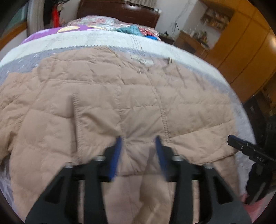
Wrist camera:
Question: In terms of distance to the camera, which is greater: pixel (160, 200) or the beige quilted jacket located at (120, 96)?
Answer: That would be the beige quilted jacket located at (120, 96).

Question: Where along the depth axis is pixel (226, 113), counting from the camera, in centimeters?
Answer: I'd estimate 28.5 cm.

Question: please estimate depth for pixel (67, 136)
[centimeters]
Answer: Estimated at 12.6 cm.

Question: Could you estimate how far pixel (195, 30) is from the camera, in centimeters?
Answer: The camera is 184.4 cm from pixel (195, 30).

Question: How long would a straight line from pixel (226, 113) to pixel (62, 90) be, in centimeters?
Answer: It's about 48.2 cm.

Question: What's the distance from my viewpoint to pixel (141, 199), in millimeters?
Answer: Depth: 107 mm.

